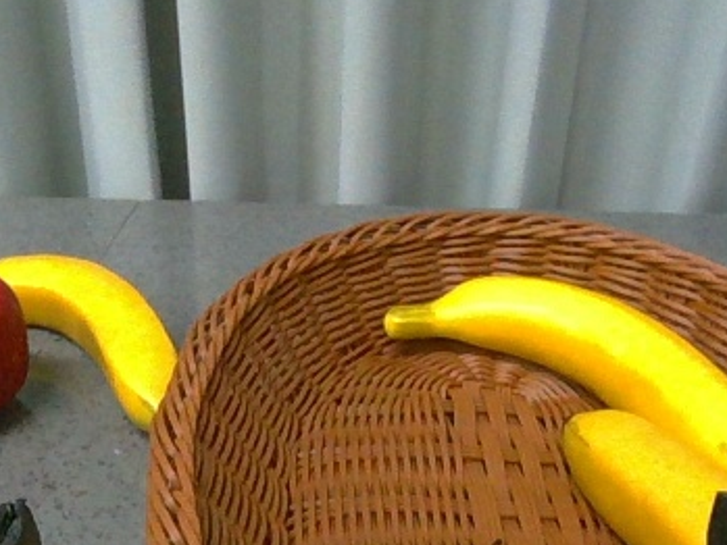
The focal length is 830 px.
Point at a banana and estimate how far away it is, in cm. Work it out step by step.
Position in the image: (73, 296)
Opposite edges: (72, 339), (127, 282)
Size in pixels = √((127 - 72)² + (339 - 282)²) = 79 px
Physical size ≈ 4.0 cm
Distance from the camera = focal length · physical size / size in pixels = 830 · 4.0 / 79 = 42.0 cm
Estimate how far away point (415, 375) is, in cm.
40.1
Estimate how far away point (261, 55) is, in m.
0.62
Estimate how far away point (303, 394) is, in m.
0.38
